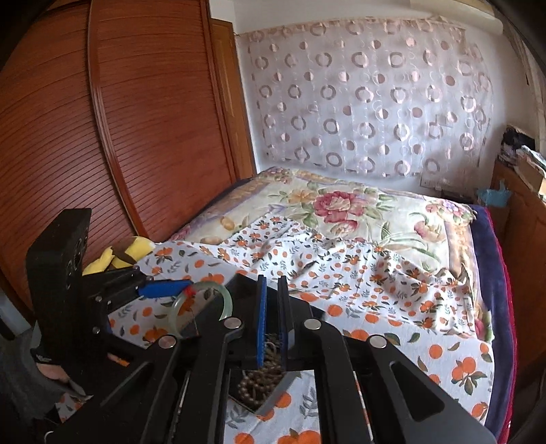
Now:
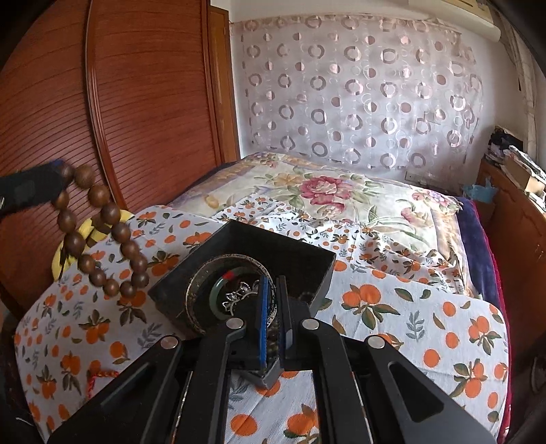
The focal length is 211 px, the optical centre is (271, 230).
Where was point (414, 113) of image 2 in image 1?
[425, 118]
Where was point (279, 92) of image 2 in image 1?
[291, 103]
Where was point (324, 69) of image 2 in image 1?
[333, 77]
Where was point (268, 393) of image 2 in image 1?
[264, 419]
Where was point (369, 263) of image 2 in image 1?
[379, 284]
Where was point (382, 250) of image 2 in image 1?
[392, 271]
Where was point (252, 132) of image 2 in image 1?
[266, 144]
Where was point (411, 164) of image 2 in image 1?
[426, 170]
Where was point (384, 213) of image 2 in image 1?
[396, 229]
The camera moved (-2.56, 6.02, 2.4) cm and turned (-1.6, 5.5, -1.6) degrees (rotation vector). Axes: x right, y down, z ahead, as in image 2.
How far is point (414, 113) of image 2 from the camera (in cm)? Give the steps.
Match in image 1: (425, 118)
Lens distortion: too large to triangulate
Estimated depth ≈ 125.3 cm
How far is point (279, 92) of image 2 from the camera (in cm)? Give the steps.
Match in image 1: (291, 103)
Lens distortion: too large to triangulate
Estimated depth ≈ 170.5 cm
